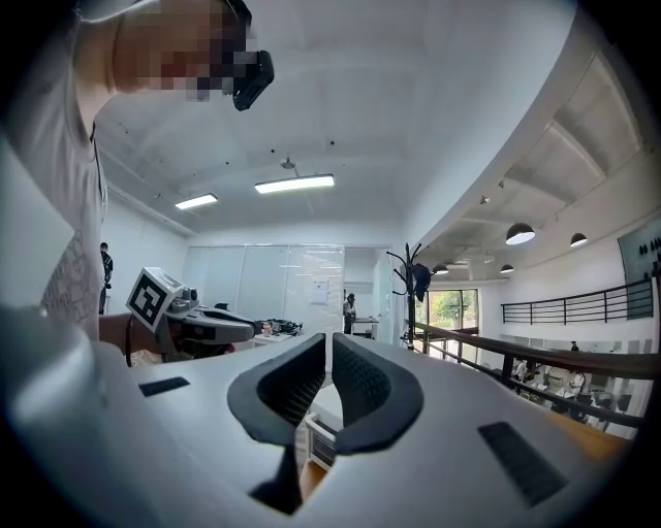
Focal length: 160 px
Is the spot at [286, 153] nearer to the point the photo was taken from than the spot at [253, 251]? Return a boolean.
True
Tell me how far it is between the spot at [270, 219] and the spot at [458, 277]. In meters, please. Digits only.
5.91
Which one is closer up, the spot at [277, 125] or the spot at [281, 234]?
spot at [277, 125]
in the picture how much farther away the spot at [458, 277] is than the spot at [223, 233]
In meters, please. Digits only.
1.08
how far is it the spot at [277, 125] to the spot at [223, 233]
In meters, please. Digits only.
2.71
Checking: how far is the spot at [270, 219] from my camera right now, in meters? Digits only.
3.24
